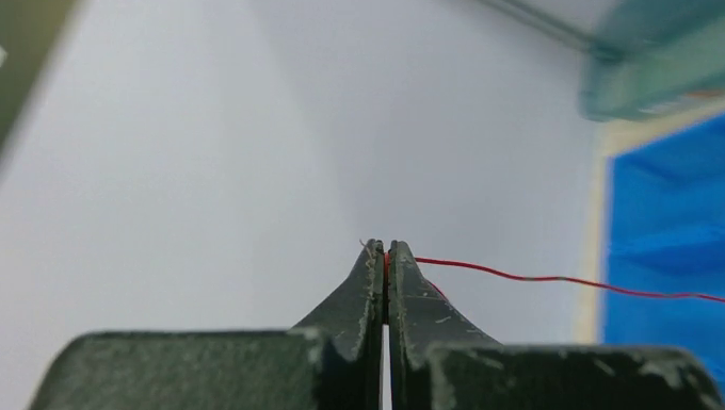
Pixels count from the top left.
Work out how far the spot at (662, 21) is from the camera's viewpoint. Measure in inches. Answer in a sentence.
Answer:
It's 32.1 inches away.
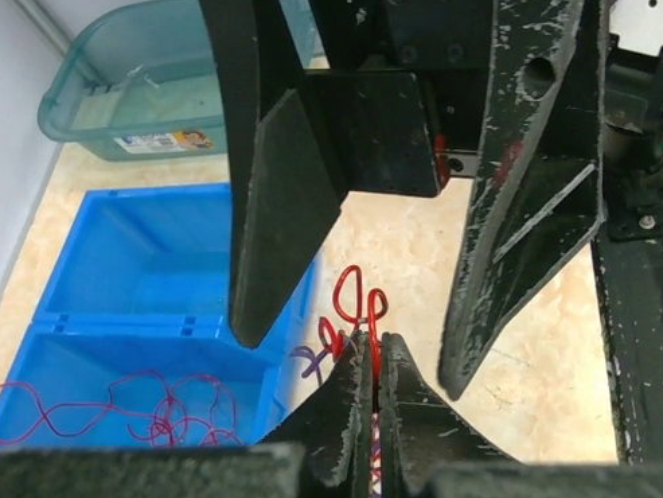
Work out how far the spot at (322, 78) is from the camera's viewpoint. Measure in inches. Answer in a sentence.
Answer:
It's 7.6 inches away.
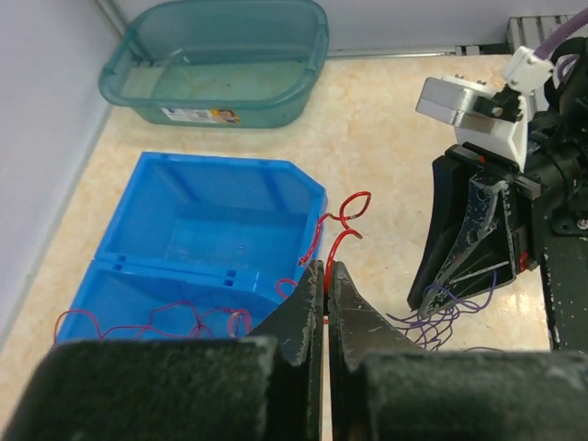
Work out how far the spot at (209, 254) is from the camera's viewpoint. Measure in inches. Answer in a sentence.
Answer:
It's 22.4 inches away.
